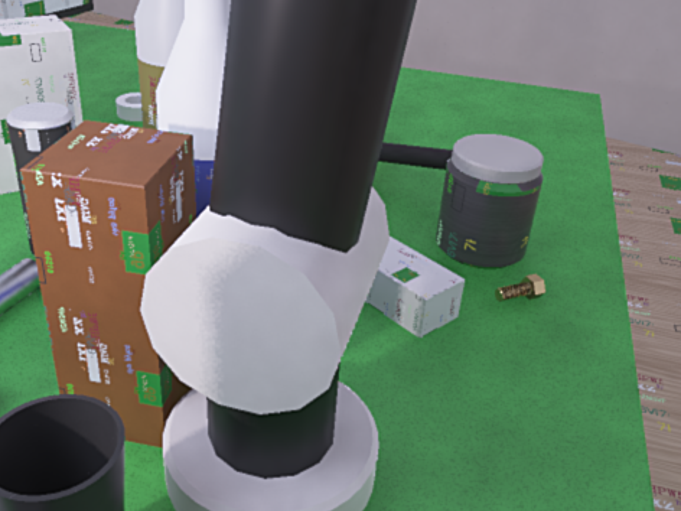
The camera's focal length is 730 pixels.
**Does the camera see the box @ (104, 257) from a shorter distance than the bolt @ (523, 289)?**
Yes.

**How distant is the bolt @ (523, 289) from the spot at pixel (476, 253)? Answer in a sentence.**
It comes to 0.057m.

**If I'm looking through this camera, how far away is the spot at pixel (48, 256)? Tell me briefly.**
Somewhere near 0.410m.

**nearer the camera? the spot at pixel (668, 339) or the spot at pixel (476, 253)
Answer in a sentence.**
The spot at pixel (476, 253) is closer to the camera.

